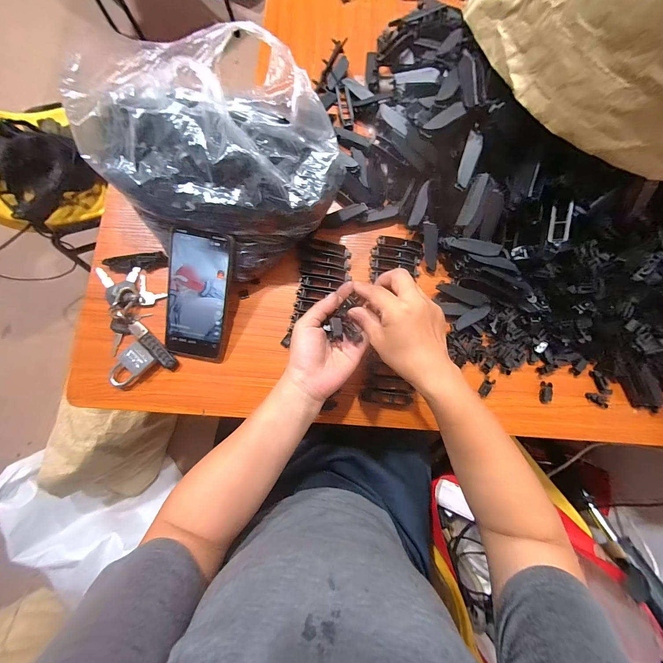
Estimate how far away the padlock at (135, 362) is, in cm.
37.8
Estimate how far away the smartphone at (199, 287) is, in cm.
37.4
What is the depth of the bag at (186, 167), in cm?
36.4
